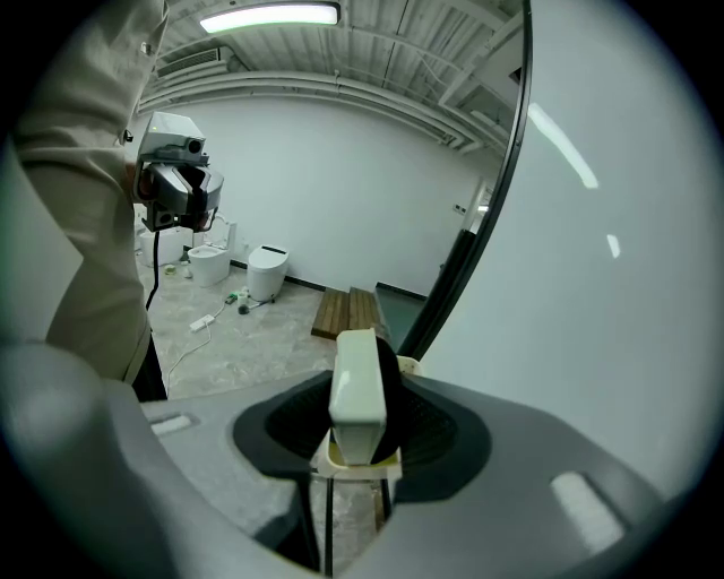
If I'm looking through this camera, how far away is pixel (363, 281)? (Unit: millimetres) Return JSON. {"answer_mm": 2449}
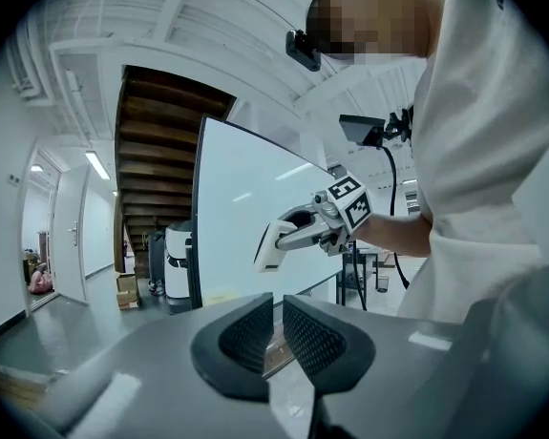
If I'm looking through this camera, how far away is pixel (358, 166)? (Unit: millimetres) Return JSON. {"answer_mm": 3272}
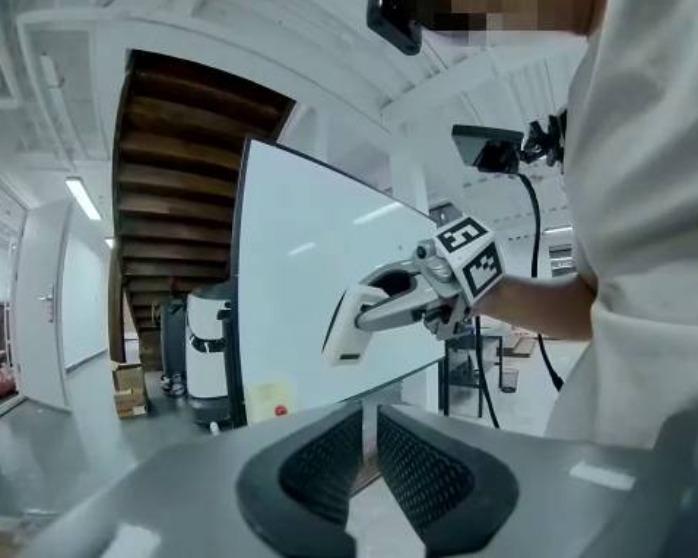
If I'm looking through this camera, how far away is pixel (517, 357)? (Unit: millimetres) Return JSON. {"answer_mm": 3231}
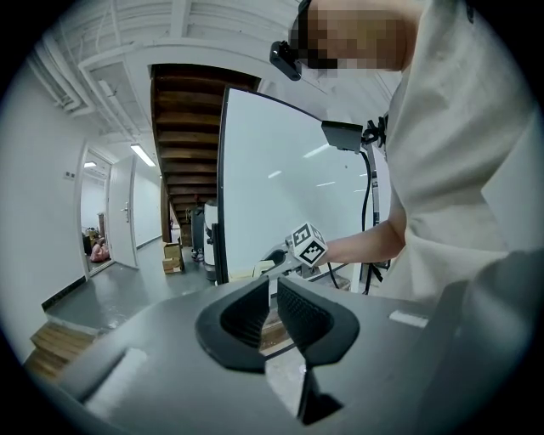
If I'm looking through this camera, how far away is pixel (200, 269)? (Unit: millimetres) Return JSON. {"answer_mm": 1775}
